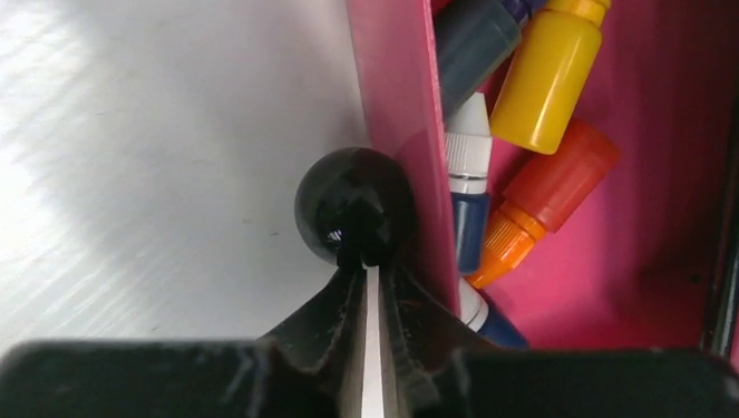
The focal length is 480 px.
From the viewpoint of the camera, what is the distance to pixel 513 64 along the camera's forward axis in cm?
13.4

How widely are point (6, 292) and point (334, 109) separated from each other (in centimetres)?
9.4

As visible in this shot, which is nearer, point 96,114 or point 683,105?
point 96,114

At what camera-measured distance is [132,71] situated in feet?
0.369

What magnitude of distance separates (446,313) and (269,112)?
0.072 m

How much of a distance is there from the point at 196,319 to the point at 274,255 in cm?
2.9

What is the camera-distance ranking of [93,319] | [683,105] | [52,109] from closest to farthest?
[52,109], [93,319], [683,105]

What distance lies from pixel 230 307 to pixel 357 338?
0.248 ft

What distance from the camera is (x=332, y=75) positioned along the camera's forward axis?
0.131 metres

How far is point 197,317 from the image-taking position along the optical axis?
0.461 ft

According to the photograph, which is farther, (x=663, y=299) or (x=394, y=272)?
(x=663, y=299)

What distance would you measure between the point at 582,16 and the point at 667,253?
101mm

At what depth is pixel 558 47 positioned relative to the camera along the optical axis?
4.96 inches

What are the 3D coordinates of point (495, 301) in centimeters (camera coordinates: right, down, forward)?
(4.4, 3.2, 16.8)

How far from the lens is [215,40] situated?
4.61 inches

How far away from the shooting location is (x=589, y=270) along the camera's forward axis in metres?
0.178

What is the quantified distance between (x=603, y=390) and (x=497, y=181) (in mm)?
127

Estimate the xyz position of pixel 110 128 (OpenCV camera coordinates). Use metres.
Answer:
(-0.062, -0.019, 0.115)

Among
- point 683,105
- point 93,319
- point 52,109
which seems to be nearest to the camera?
point 52,109

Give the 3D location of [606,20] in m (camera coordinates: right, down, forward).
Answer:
(0.073, -0.058, 0.146)

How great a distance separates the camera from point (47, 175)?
0.113 meters

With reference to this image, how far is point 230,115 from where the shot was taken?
124mm
